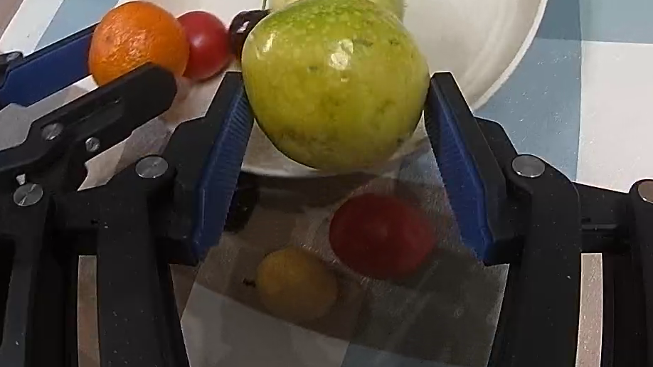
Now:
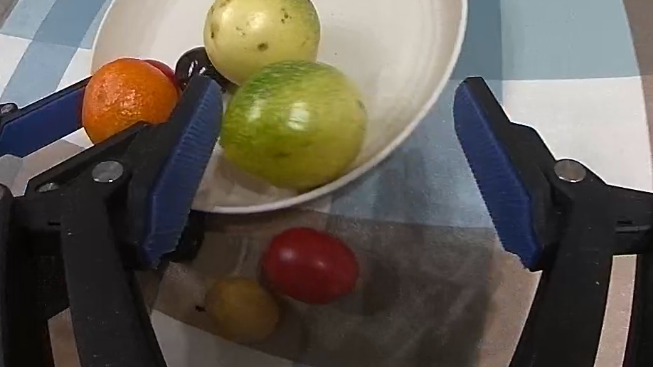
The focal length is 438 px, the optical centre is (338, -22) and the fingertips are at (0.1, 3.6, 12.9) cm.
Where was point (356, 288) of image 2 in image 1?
[425, 260]
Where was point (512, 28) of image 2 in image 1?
out of view
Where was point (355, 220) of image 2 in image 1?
[426, 185]
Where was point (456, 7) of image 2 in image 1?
out of view
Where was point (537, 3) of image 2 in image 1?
out of view
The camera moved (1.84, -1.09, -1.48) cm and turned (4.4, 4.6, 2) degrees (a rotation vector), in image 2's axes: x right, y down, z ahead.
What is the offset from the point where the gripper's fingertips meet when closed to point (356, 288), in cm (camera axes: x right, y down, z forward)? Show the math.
Match in image 1: (425, 260)
Lens distortion: too large to triangulate
Depth by eye ≈ 14.7 cm
Right of the camera ≈ 0.7 cm
Down from the camera ≈ 12.8 cm
From the fingertips = (right, down, depth) - fingertips = (0.7, 12.8, 14.7) - (0.1, 3.6, 12.9) = (0.6, 9.2, 1.8) cm
Is that point where the fingertips would close? no
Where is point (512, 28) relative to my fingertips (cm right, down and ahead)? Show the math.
Match in image 1: out of view, so can't triangulate
Depth by eye ≈ 21.5 cm
Right of the camera ≈ 9.1 cm
Down from the camera ≈ 2.6 cm
From the fingertips = (right, down, depth) - fingertips = (9.1, 2.6, 21.5) - (0.1, 3.6, 12.9) = (9.0, -1.0, 8.6) cm
Is that point where the fingertips would close? no
